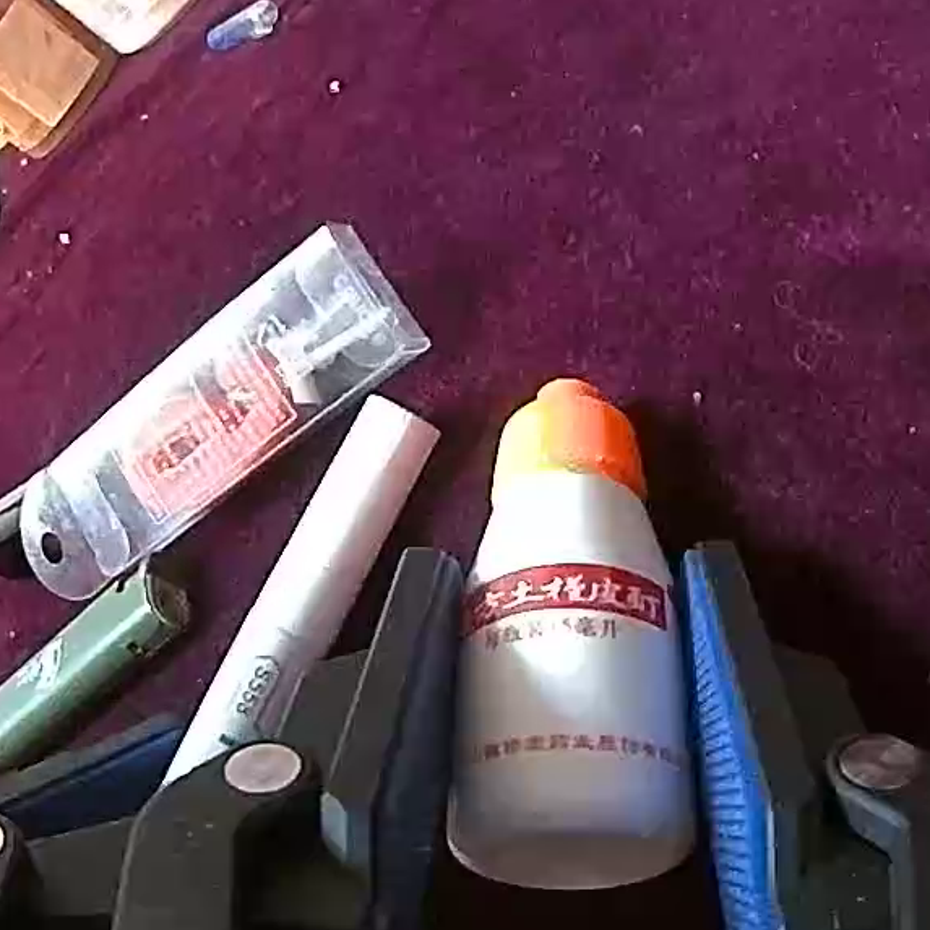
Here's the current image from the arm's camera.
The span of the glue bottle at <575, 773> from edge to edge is 2.3 centimetres.
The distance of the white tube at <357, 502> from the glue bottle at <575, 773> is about 7.6 centimetres.
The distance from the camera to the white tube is 15.7 centimetres.
